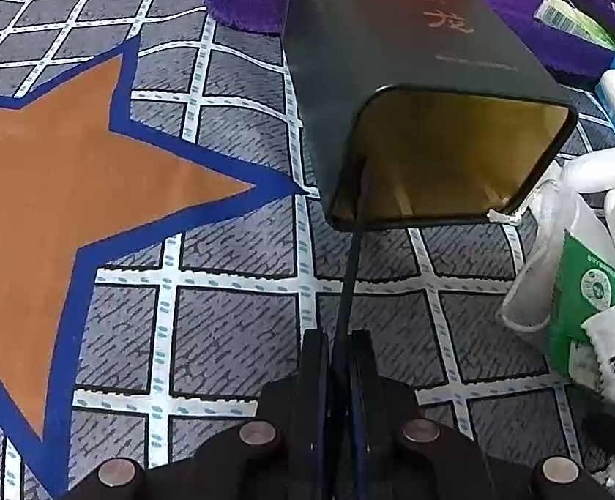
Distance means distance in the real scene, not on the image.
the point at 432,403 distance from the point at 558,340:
5 centimeters
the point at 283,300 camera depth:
14 centimeters
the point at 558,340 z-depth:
13 centimeters
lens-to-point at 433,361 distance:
13 centimeters
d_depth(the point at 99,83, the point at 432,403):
5 centimeters
